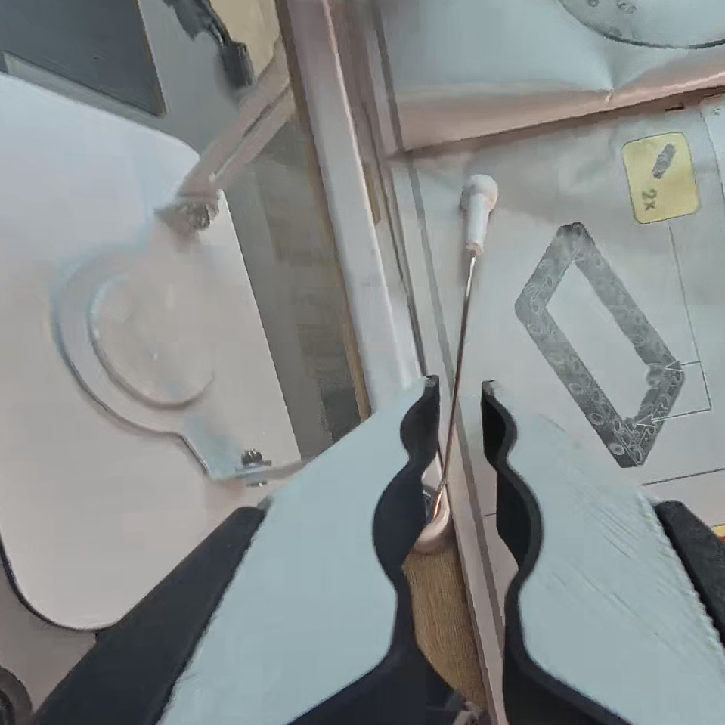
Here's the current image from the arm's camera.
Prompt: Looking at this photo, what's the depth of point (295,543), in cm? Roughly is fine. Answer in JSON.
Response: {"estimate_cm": 9}

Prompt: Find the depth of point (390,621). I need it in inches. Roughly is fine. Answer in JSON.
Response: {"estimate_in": 3}

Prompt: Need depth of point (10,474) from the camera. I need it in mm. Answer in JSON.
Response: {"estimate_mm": 246}

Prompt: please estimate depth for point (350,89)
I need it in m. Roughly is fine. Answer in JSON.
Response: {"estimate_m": 0.19}

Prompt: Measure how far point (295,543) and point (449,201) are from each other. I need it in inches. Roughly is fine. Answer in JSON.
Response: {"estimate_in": 5}

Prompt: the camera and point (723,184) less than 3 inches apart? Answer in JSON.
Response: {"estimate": false}

